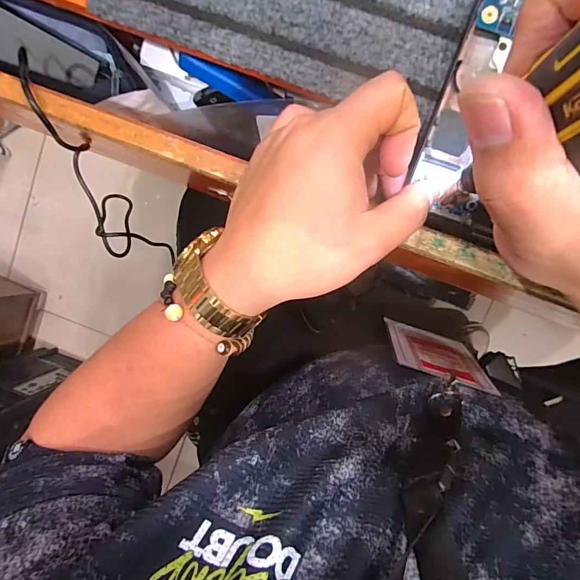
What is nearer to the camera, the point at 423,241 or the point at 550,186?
the point at 550,186

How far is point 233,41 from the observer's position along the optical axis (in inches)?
10.51

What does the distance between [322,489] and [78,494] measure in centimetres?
15.5

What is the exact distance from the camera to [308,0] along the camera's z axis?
0.860ft

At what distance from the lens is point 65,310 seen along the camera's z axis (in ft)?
3.83

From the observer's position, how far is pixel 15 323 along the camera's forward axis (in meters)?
1.06

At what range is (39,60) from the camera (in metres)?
0.38

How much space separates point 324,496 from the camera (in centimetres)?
23.2

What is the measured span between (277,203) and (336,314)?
11.10 inches

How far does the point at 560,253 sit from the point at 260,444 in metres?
0.19

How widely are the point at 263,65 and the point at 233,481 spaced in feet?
0.85

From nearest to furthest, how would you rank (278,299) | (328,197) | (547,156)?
(547,156) → (328,197) → (278,299)

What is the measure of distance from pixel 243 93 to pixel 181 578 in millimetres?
363

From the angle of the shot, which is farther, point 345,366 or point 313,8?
point 345,366

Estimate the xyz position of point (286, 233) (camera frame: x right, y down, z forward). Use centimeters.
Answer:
(-0.2, -2.8, 20.7)

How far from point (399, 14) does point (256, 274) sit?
0.611 ft

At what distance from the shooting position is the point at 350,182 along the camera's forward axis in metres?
0.21

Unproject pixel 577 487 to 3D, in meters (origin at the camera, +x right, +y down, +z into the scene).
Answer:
(0.211, 0.146, 0.292)

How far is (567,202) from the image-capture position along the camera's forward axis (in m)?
0.12

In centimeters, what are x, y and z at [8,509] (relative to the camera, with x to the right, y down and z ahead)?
(-17.6, 13.8, 24.0)

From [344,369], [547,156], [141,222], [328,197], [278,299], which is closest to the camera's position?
[547,156]

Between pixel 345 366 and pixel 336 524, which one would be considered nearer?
pixel 336 524

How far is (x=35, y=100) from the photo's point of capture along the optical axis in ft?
0.91
